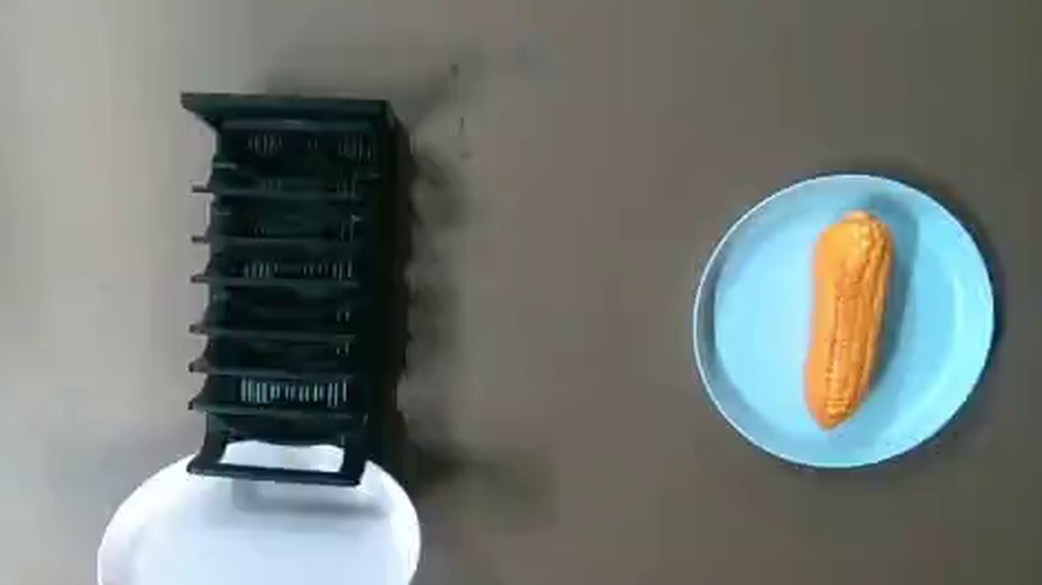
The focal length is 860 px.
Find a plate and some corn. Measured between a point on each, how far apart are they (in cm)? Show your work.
Plate: at (754, 286), depth ≈ 55.3 cm
Corn: at (848, 260), depth ≈ 50.8 cm
Gap in the image plane ≈ 4.0 cm
Depth gap = 55.3 − 50.8 = 4.5 cm
Distance = √(gap in the image plane² + depth gap²) = √(4.0² + 4.5²) = 6.0 cm
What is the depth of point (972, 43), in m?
0.53
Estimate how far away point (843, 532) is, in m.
0.57
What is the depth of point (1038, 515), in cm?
56.2
